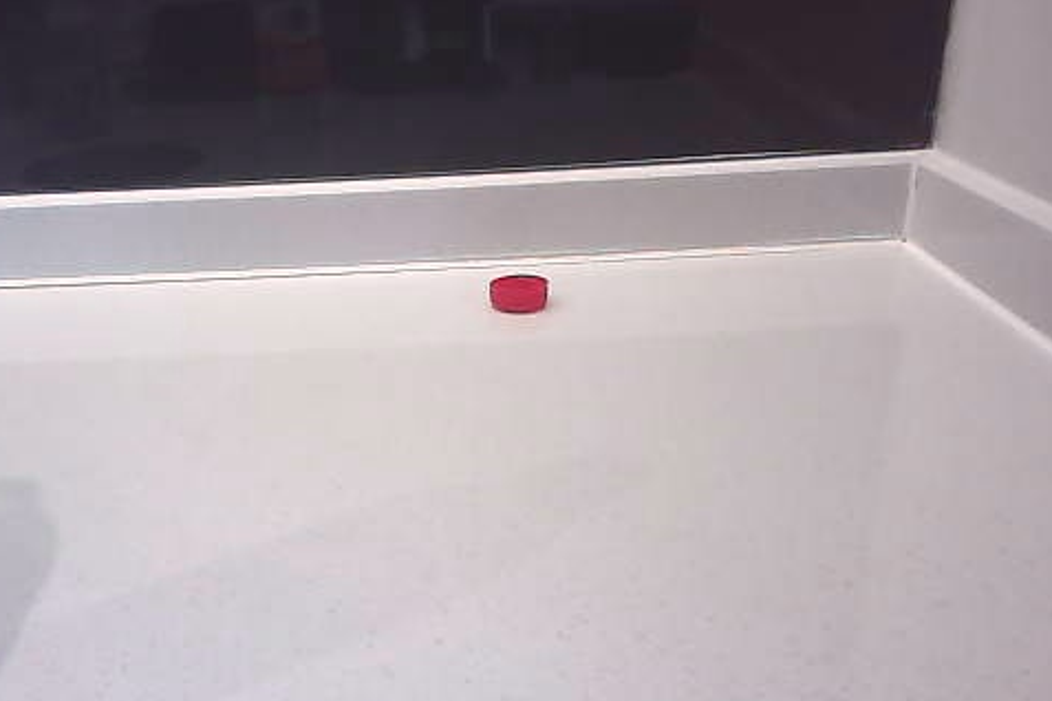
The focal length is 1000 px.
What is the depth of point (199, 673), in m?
0.294
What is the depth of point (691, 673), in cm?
28.2
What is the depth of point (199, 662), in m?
0.298
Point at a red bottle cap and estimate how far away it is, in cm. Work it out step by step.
Position in the image: (510, 292)
Endpoints: (490, 293), (545, 293)
Apparent size = 545 − 490 = 55 px
True size ≈ 3.1 cm
Depth = focal length × true size ÷ apparent size = 1000 × 3.1 ÷ 55 = 56.4 cm
